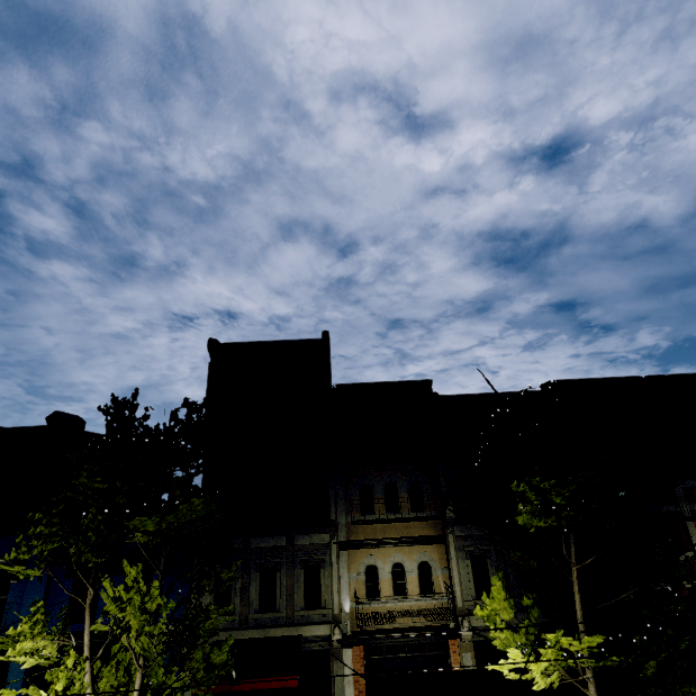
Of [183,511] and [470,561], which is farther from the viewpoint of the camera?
[470,561]

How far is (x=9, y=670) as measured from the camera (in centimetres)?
1161

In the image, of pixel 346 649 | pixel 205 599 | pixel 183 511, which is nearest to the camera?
pixel 183 511

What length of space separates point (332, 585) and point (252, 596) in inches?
114

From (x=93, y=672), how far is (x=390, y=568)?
911 cm

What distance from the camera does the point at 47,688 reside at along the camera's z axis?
40.4 ft

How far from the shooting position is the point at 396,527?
13809 millimetres

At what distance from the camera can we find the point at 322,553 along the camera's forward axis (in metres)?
13.4

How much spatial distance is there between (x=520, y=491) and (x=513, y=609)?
3.91m

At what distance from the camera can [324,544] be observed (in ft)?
43.8

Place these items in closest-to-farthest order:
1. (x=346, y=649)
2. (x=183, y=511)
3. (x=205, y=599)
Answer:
1. (x=183, y=511)
2. (x=346, y=649)
3. (x=205, y=599)

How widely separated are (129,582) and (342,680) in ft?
25.4

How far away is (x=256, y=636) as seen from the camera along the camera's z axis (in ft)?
39.9

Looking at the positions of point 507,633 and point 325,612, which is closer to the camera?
point 507,633

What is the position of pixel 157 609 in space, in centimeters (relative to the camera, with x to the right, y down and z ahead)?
(-463, 640, 872)

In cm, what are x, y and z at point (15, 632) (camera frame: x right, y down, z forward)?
(-726, 623, 779)

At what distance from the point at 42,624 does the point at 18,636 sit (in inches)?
20.0

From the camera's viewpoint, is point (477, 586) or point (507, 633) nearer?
point (507, 633)

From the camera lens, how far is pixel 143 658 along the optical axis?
8966mm

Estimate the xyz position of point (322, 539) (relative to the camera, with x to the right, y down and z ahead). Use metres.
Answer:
(-0.98, 7.19, 13.46)

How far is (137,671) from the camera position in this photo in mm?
10140

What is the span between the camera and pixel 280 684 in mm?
10575

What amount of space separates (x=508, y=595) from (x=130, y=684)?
10970mm
